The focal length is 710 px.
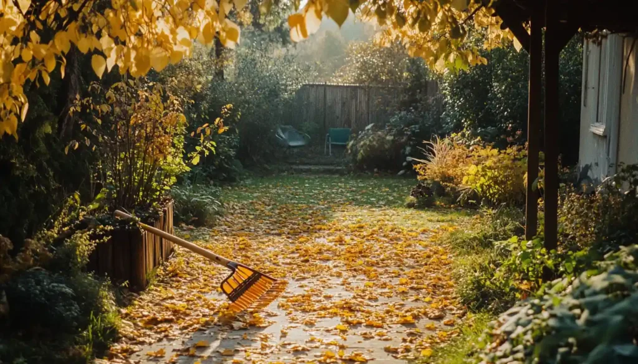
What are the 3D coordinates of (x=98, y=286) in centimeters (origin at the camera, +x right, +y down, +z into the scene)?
(-167, 79, 540)

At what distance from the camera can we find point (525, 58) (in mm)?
13148

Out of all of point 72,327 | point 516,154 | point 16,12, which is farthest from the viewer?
point 516,154

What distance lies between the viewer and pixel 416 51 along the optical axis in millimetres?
6523

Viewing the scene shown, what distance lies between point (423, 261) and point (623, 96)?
3252 mm

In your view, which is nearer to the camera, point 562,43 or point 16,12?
point 16,12

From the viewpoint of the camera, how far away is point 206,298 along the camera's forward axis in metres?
6.25

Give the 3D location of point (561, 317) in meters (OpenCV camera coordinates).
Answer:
(0.91, 0.51, 2.67)

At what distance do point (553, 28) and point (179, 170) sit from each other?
4.56m

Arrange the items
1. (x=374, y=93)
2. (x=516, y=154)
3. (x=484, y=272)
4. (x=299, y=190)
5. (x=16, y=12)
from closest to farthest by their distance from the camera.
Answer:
1. (x=16, y=12)
2. (x=484, y=272)
3. (x=516, y=154)
4. (x=299, y=190)
5. (x=374, y=93)

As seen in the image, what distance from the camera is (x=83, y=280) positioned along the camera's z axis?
17.2 feet

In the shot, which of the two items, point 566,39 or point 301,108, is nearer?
point 566,39

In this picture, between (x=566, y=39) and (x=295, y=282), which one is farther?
(x=295, y=282)

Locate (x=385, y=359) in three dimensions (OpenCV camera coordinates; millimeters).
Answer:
(440, 1179, 4738)

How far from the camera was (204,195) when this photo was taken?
36.4 ft

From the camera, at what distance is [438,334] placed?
5164 millimetres

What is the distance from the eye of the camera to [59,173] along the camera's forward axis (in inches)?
249

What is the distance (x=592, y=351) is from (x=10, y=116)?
3.03 meters

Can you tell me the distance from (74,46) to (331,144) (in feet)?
43.4

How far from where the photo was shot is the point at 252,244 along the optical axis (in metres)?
8.84

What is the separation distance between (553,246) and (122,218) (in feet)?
11.8

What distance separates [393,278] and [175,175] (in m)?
3.15

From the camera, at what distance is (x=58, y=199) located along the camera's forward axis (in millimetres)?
6059
